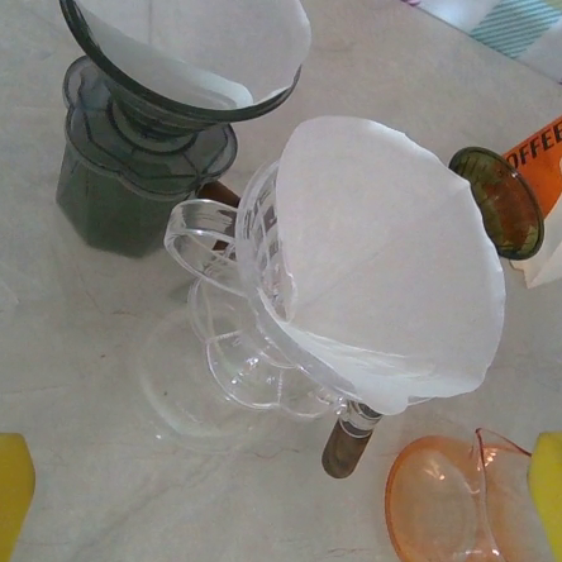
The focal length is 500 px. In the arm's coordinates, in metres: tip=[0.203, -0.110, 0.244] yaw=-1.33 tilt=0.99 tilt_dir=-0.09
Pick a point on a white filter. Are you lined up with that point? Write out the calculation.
White filter: pixel (212, 37)
Where the gripper would land if lowered vertically: (93, 496)
Error right in the image ≈ 0.001 m
Error up in the image ≈ 0.193 m
Image right, in the arm's axes = (cos(yaw), sin(yaw)) = (cos(-1.33), sin(-1.33)) = (0.238, -0.971)
Image up, in the arm's axes = (-sin(yaw), cos(yaw)) = (0.971, 0.238)
Move = error right × image right + error up × image up = 0.001 × (0.238, -0.971) + 0.193 × (0.971, 0.238) = (0.188, 0.045) m
New position = tip + move = (0.203, -0.110) + (0.188, 0.045) = (0.391, -0.065) m
Length of the move = √(0.188² + 0.045²) = 0.193 m
Lined up (within 0.02 m)? 0.193 ≥ 0.02, so no
